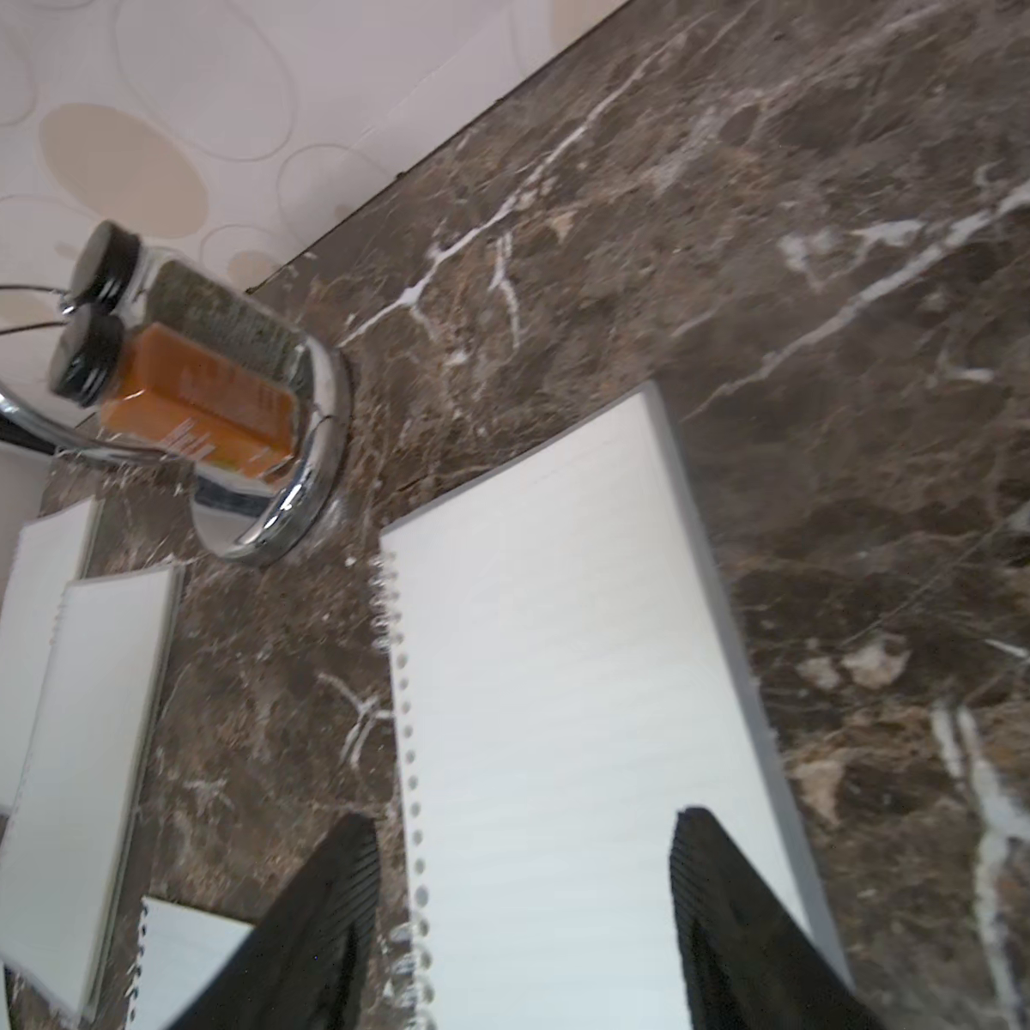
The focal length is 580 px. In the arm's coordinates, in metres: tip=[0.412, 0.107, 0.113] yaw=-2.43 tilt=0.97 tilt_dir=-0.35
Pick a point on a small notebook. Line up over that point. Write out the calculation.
Small notebook: at (581, 717)
Going straight down, the gripper lands at: (728, 791)
Offset right in the image: about -0.050 m
Offset up in the image: about 0.020 m
Image right, in the arm's axes = (cos(yaw), sin(yaw)) = (cos(-2.43), sin(-2.43)) = (-0.757, -0.653)
Image up, in the arm's axes = (-sin(yaw), cos(yaw)) = (0.653, -0.757)
Move = offset right * image right + offset up * image up = -0.050 * (-0.757, -0.653) + 0.020 * (0.653, -0.757) = (0.051, 0.018) m
Target = tip + move = (0.412, 0.107) + (0.051, 0.018) = (0.463, 0.125) m
Length of the move = sqrt(0.051^2 + 0.018^2) = 0.054 m
Lined up before the move (within 0.02 m)? 0.054 >= 0.02, so no
